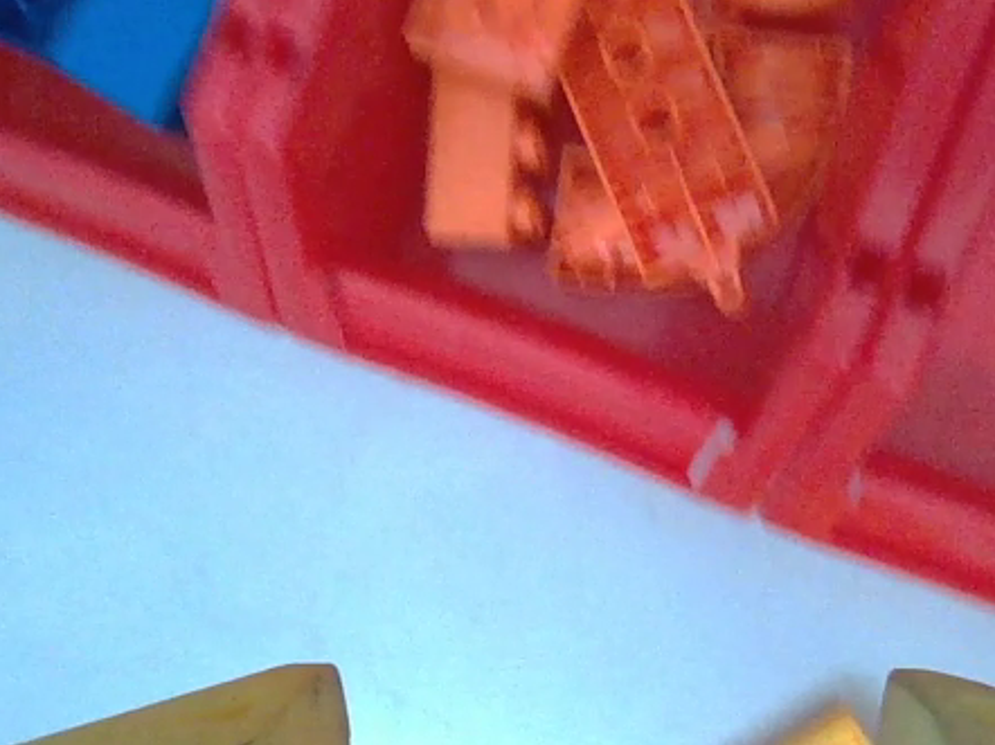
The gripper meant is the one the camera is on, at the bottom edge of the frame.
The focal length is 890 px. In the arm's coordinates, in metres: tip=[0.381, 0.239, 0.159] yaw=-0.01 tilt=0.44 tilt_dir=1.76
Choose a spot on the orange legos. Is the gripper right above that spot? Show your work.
Orange legos: pixel (631, 102)
Where the gripper would land: (661, 499)
Gap right in the picture ≈ -0.006 m
Gap up in the picture ≈ 0.093 m
Picture right, in the arm's axes = (cos(yaw), sin(yaw)) = (cos(-0.01), sin(-0.01)) = (1.000, -0.010)
Picture up, in the arm's axes = (-sin(yaw), cos(yaw)) = (0.010, 1.000)
Move = gap right * picture right + gap up * picture up = -0.006 * (1.000, -0.010) + 0.093 * (0.010, 1.000) = (-0.005, 0.093) m
New position = tip + move = (0.381, 0.239) + (-0.005, 0.093) = (0.376, 0.332) m
Length of the move = sqrt((-0.005)^2 + 0.093^2) = 0.093 m
Lined up (within 0.02 m)? 0.093 >= 0.02, so no
